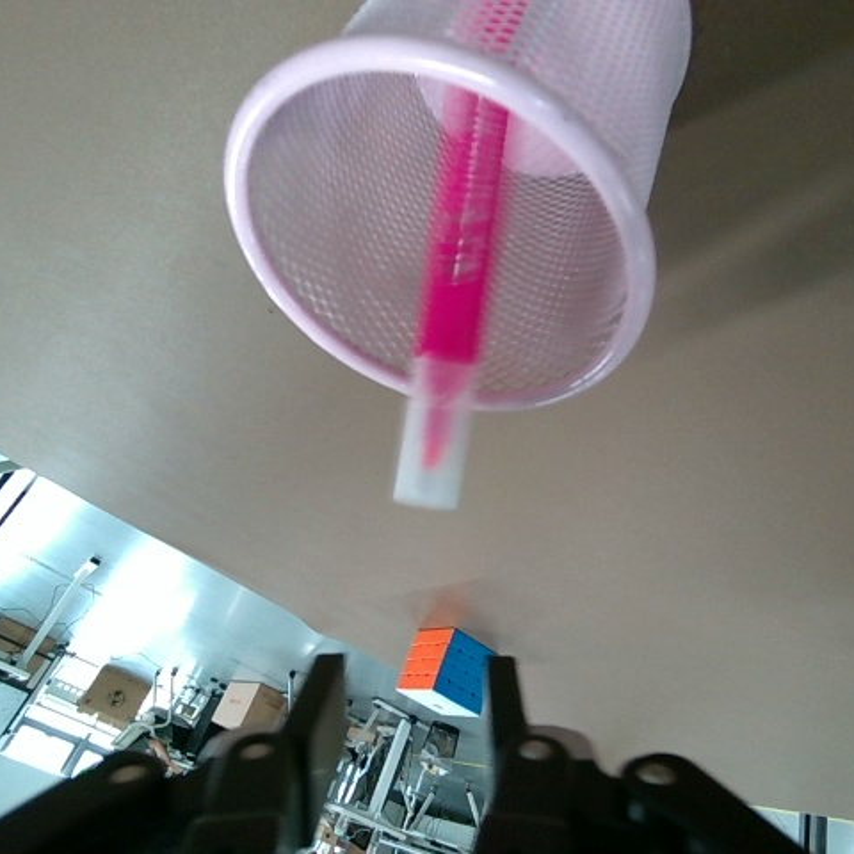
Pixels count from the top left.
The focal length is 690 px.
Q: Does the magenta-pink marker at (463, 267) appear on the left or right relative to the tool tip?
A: Right.
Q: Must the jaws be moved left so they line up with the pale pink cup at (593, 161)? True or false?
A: False.
